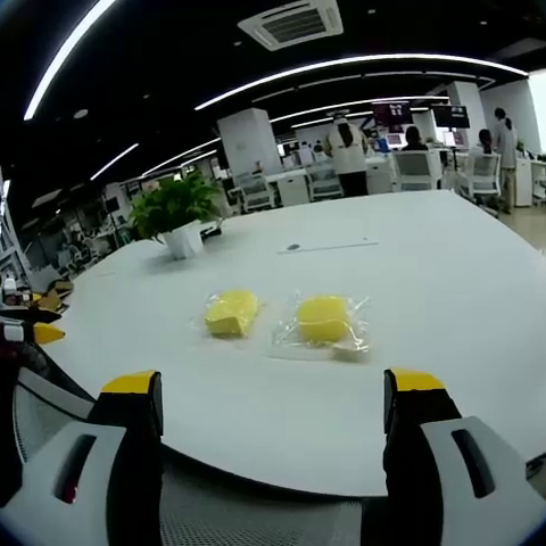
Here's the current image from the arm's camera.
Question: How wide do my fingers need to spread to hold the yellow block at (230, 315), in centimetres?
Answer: about 9.3 centimetres

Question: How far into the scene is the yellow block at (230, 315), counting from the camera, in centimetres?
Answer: about 40.2 centimetres

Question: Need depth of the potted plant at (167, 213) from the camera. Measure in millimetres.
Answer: about 809 millimetres

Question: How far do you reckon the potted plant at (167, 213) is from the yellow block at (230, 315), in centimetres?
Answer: about 58.5 centimetres

